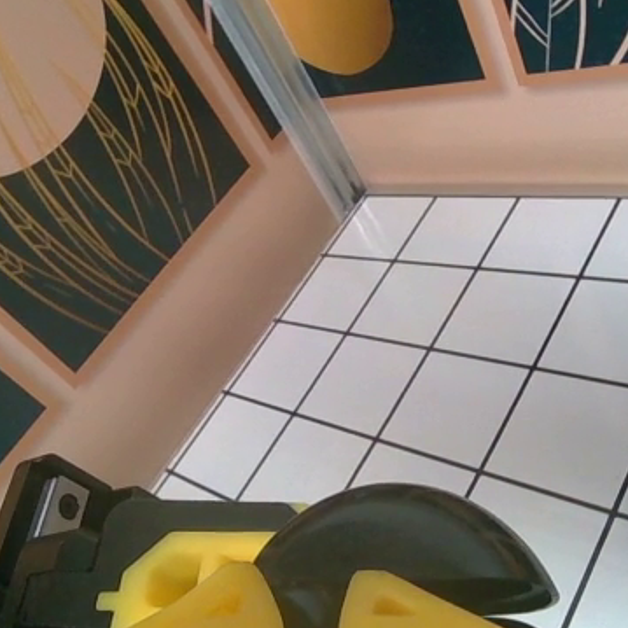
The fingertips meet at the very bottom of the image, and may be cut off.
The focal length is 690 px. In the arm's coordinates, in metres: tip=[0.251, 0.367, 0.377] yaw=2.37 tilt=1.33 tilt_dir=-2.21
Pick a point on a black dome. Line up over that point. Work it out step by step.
Black dome: at (411, 551)
Where the gripper would land: below the picture
Offset right in the picture ~ 0.013 m
Offset up in the picture ~ 0.008 m
Picture right, in the arm's axes = (cos(yaw), sin(yaw)) = (cos(2.37), sin(2.37)) = (-0.717, 0.697)
Picture up, in the arm's axes = (-sin(yaw), cos(yaw)) = (-0.697, -0.717)
Move = offset right * picture right + offset up * picture up = 0.013 * (-0.717, 0.697) + 0.008 * (-0.697, -0.717) = (-0.015, 0.003) m
New position = tip + move = (0.251, 0.367) + (-0.015, 0.003) = (0.236, 0.370) m
Distance to move = sqrt((-0.015)**2 + 0.003**2) = 0.015 m
Lined up before the move (within 0.02 m)? 0.015 < 0.02, so yes
